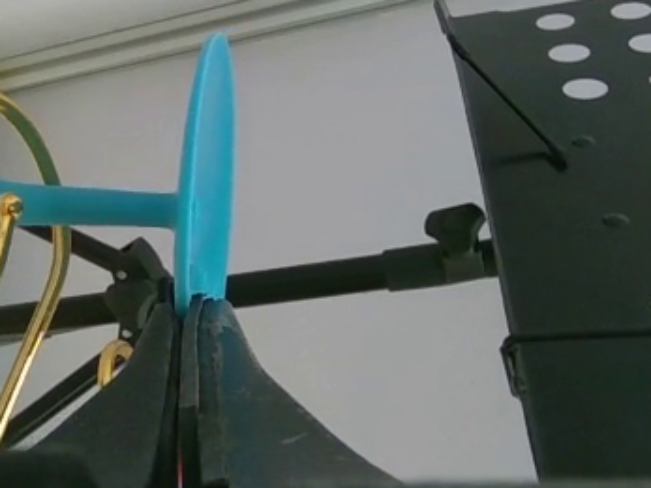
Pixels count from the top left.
> Tell me which of the point at [576, 289] and the point at [398, 306] sits nearer to the lens.
The point at [576, 289].
> Compute the norm of the vector from the point at [38, 102] to the point at [490, 211]. Measure in centimetres.
54.0 centimeters.
> The point at [603, 318]: less than 20 centimeters from camera? Reply YES or NO.
NO.
> For my depth test, please say which of the point at [317, 109] and the point at [490, 211] is the farther object.
The point at [317, 109].
> Please verify whether the lens is less than 200 centimeters from the point at [38, 102]. Reply YES or NO.
YES.
> The point at [398, 306] is how far from the point at [603, 318]? Measure in centimetres.
39.9 centimeters.
> Distance of the point at [376, 265] from the lens? Measure in centimetres.
42.3 centimeters.
